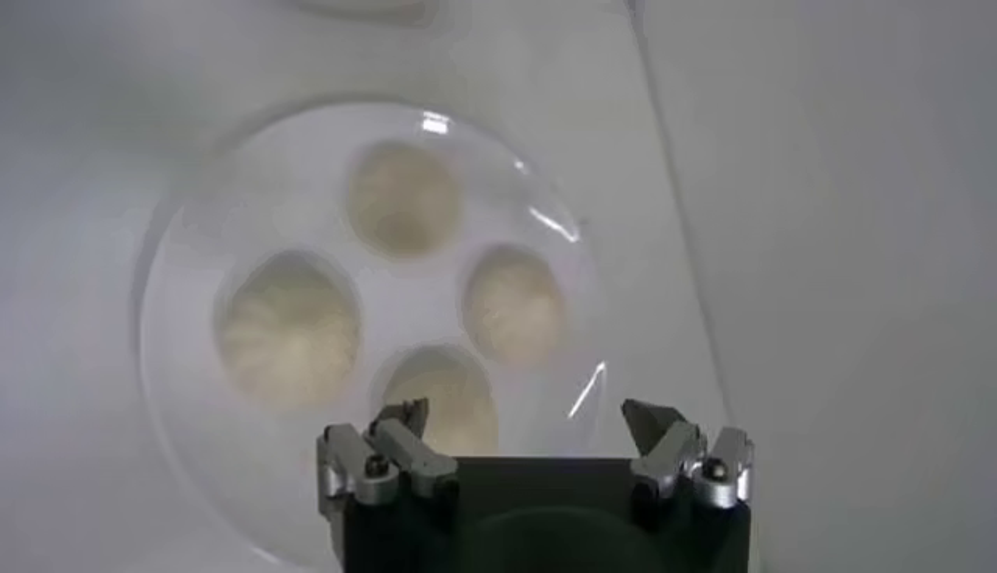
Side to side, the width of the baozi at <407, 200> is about 8.3 centimeters.
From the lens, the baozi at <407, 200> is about 36.9 centimeters away.
